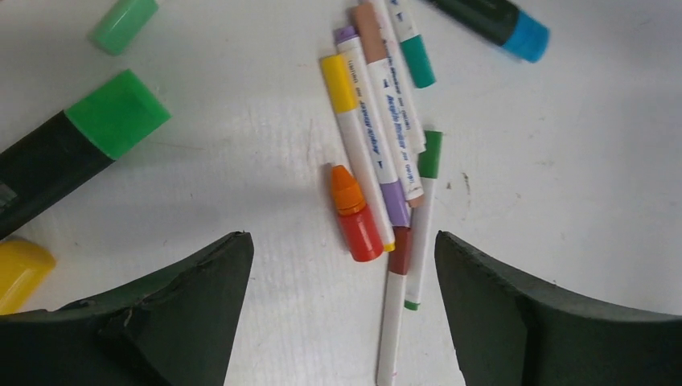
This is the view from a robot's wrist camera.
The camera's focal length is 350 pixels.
Q1. Toward the blue cap at x=529, y=39: must the green-capped marker at x=76, y=144 shift left or right in the frame?
A1. right

Q2. The short orange marker at x=356, y=220 is the target. Which way does the green-capped marker at x=76, y=144 have to move in the image to reach it, right or left?
A2. right

Q3. i'm wondering: would 0.015 m forward leave the fingertips short of the short orange marker at x=356, y=220?
A3. yes

Q4. If the green-capped marker at x=76, y=144 is your reference, is the short orange marker at x=356, y=220 up or down in this image?
A4. down

Q5. Relative to where the blue cap at x=529, y=39 is, is the green-capped marker at x=76, y=144 farther from the lens or closer to it?
A5. closer

Q6. With respect to the image's vertical axis, is the blue cap at x=529, y=39 displaced down or up from the green-capped marker at x=76, y=144?
A6. up

